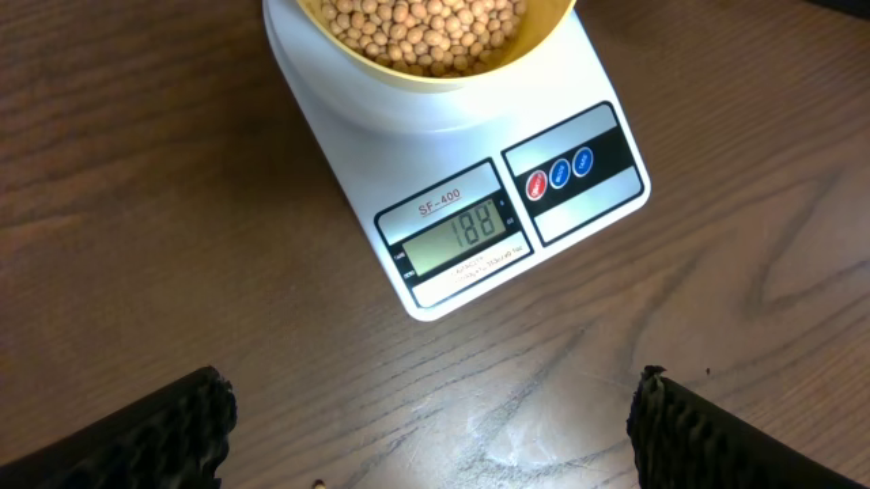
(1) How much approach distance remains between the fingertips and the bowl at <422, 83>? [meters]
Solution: Approximately 0.106 m.
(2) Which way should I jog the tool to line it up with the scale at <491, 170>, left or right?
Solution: Right, that's it.
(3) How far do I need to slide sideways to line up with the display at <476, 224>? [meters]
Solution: Roughly 0.020 m to the right.
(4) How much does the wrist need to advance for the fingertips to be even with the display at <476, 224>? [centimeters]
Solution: 13.7 cm from the fingertips.
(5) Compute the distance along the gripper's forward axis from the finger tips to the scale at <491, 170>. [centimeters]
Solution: 14.9 cm from the fingertips.
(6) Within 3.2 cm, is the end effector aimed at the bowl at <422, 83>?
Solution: no
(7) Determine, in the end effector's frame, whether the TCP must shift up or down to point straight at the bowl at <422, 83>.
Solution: Go up.
